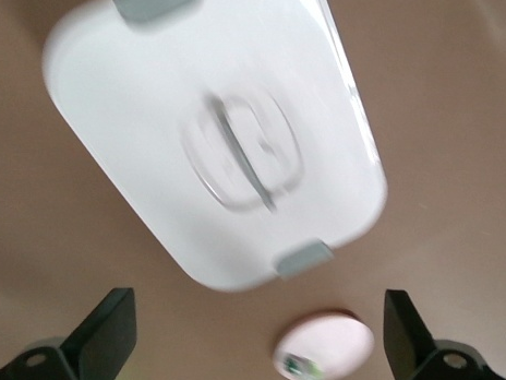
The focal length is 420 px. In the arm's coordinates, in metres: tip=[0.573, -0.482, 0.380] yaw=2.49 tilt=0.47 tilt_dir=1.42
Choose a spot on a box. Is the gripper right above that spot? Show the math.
Box: at (218, 105)
Where the gripper would land: (208, 102)
Error right in the picture: about 0.009 m
Error up in the picture: about -0.003 m
Picture right, in the arm's axes = (cos(yaw), sin(yaw)) = (cos(2.49), sin(2.49)) = (-0.795, 0.606)
Picture up, in the arm's axes = (-sin(yaw), cos(yaw)) = (-0.606, -0.795)
Move = error right * picture right + error up * picture up = 0.009 * (-0.795, 0.606) + (-0.003) * (-0.606, -0.795) = (-0.005, 0.008) m
Target = tip + move = (0.573, -0.482) + (-0.005, 0.008) = (0.568, -0.474) m
Length of the move = sqrt((-0.005)^2 + 0.008^2) = 0.009 m
Lined up (within 0.02 m)? 0.009 < 0.02, so yes
